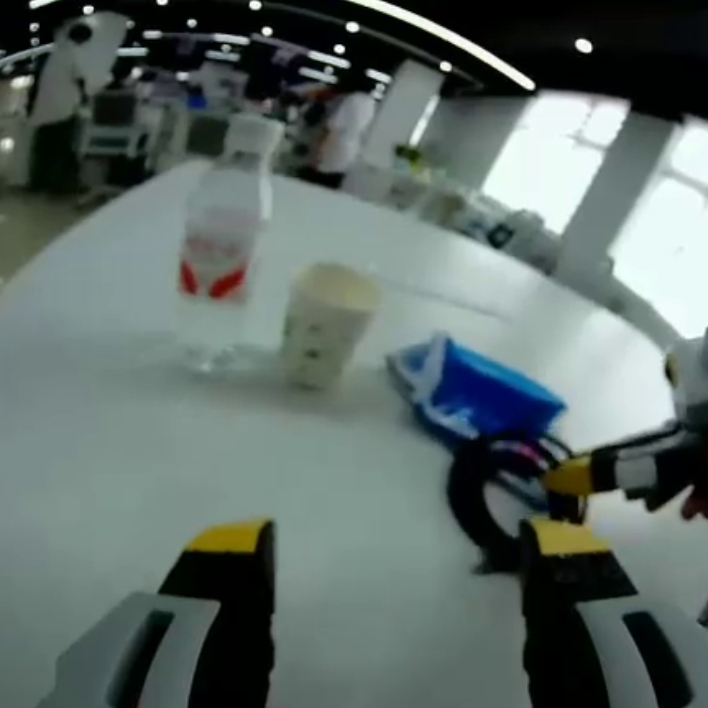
Is it false or true that the tissue pack lies on the side of the paper cup opposite the right? -> False.
To crop this photo so the paper cup is cut out but the tissue pack stays in, which side should be trimmed: left or right? -> Left.
